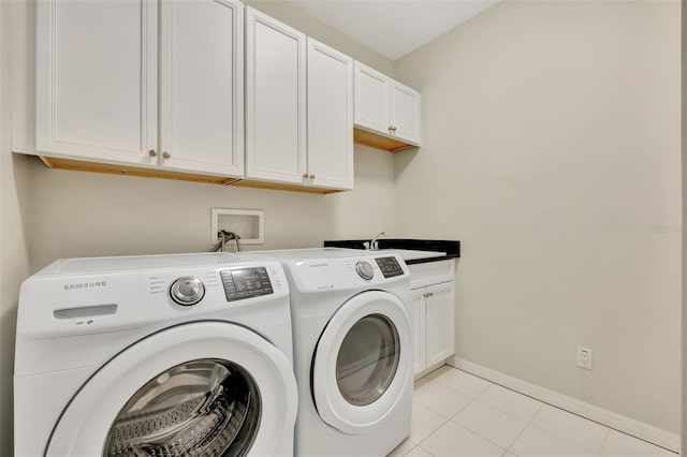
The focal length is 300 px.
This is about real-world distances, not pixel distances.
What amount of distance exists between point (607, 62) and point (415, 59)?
1.35m

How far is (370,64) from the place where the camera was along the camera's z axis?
8.40 ft

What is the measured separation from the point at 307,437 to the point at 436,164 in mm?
2018

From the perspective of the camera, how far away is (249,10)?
1.53 m

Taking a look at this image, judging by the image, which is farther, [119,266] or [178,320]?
[119,266]

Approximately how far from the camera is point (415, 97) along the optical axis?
247 cm

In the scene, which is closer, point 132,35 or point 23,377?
point 23,377

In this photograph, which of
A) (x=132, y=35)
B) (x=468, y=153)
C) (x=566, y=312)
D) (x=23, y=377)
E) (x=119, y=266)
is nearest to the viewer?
(x=23, y=377)

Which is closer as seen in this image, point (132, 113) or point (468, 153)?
point (132, 113)

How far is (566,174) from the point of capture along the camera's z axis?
5.73 ft

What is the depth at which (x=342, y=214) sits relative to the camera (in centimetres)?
238

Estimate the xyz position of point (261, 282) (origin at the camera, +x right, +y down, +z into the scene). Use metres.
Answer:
(-0.28, 0.19, 1.03)

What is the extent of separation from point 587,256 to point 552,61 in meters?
1.18

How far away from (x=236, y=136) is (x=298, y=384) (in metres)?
1.17

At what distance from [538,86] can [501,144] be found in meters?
0.38

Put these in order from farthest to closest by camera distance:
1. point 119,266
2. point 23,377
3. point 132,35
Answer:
point 132,35
point 119,266
point 23,377

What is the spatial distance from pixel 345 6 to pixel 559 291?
231 centimetres

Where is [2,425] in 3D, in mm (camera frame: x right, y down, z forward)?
(-1001, 579, 883)

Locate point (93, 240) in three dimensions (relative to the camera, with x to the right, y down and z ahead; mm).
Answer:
(-1174, 58, 1414)

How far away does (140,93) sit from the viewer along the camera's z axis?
1.25 meters

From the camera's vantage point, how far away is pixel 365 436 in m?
1.25

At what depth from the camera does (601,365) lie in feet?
5.35

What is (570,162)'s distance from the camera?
5.68ft
